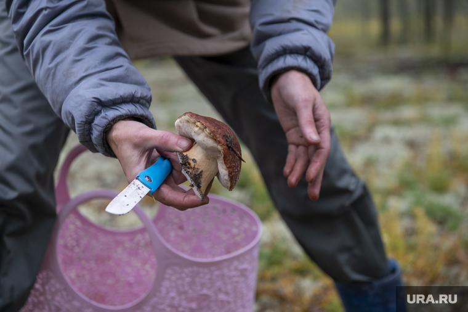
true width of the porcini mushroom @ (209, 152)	0.09 m
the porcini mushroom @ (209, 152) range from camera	0.60 m
